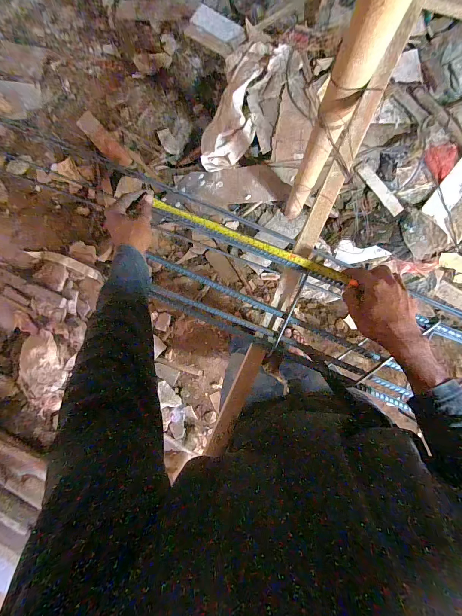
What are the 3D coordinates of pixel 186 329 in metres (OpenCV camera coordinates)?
(-0.230, 0.109, 1.445)

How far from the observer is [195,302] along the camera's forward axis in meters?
0.532

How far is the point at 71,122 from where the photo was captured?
147.9 centimetres

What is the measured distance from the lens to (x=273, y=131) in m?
1.227

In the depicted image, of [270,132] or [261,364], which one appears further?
[270,132]

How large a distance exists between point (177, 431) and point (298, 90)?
5.298ft

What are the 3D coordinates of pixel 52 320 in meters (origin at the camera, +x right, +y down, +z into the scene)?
(-0.925, 0.066, 1.458)

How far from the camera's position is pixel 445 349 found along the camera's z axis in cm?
124.9

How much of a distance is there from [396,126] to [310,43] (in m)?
0.476

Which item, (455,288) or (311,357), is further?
(455,288)

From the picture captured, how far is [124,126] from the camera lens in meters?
1.459

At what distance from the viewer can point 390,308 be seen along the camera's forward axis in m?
0.412

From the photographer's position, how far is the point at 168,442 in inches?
52.94

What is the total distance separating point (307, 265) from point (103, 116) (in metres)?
1.545

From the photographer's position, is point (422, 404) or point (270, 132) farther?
point (270, 132)

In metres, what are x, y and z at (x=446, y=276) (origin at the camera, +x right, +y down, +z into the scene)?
(0.955, -0.140, 1.248)

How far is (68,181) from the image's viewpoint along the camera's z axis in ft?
4.980

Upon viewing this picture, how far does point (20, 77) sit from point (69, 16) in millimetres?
413

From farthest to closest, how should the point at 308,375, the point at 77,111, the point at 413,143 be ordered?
the point at 77,111, the point at 413,143, the point at 308,375

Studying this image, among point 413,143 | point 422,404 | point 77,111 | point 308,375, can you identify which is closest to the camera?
point 422,404

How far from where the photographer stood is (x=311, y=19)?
1.175m

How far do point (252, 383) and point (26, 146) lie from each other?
1.778 metres

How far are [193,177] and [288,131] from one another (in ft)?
1.625
